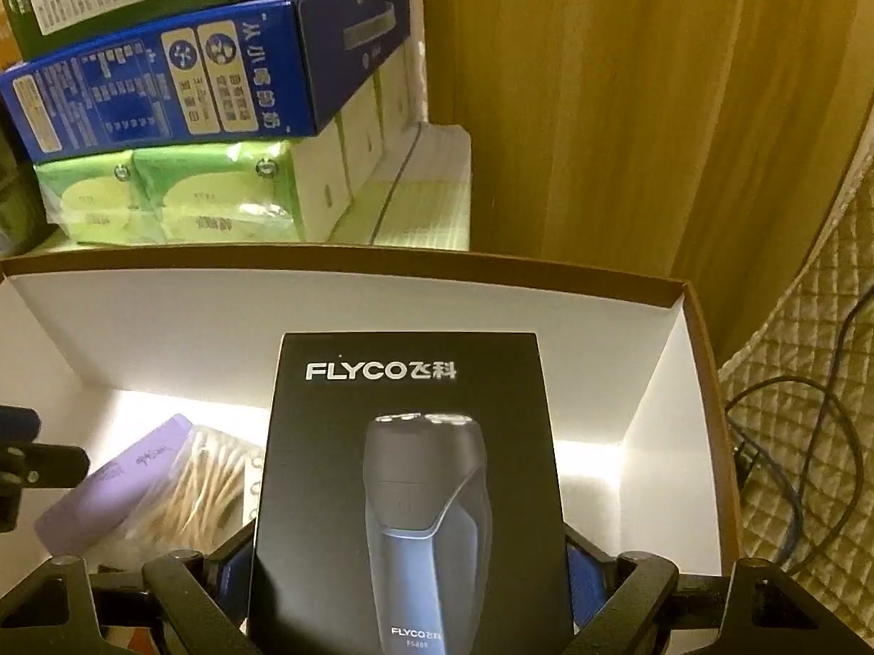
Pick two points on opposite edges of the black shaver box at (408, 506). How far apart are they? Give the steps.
Real size: about 6.8 cm
Opposite edges: (260, 507), (560, 506)
Apparent size = sqrt((560 - 260)^2 + (507 - 506)^2) = 300 px
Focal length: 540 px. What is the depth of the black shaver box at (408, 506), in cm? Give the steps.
Distance from the camera = focal length * real size / apparent size = 540 * 6.8 / 300 = 12.2 cm
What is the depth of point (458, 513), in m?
0.11
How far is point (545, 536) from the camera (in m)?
0.11
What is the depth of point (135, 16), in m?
0.24
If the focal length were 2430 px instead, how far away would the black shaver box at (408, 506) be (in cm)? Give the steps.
Distance from the camera = focal length * real size / apparent size = 2430 * 6.8 / 300 = 55.1 cm
